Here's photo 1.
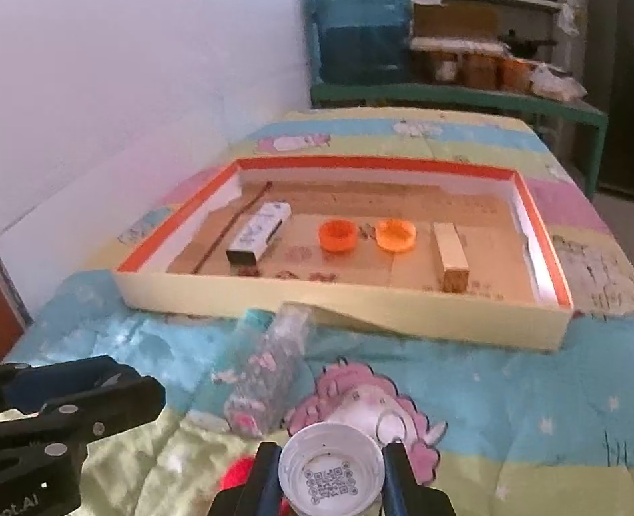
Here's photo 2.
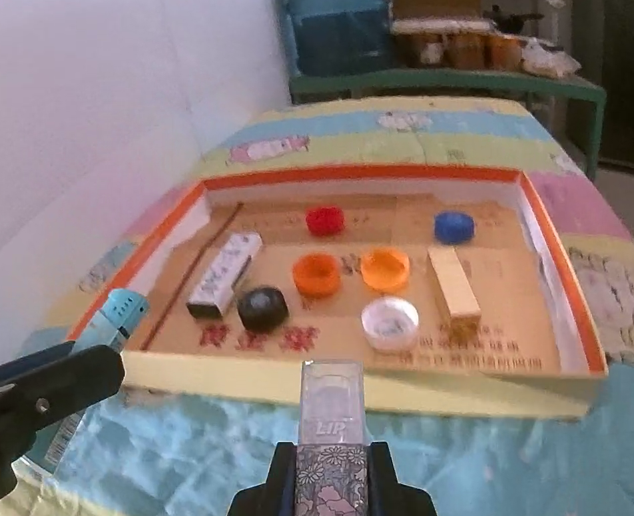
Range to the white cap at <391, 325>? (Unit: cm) 22.0 centimetres.
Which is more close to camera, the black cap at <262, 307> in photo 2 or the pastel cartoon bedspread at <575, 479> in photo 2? The pastel cartoon bedspread.
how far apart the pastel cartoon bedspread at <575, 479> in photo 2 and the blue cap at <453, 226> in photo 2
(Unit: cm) 19.0 centimetres.
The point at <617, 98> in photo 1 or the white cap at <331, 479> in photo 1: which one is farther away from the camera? The point at <617, 98> in photo 1.
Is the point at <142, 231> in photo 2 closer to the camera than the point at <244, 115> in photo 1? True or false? True.
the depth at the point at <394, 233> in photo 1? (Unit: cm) 31.9 centimetres.
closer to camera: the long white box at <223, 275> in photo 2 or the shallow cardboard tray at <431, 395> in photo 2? The shallow cardboard tray.
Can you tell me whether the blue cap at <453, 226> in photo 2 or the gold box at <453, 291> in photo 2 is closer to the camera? The gold box.
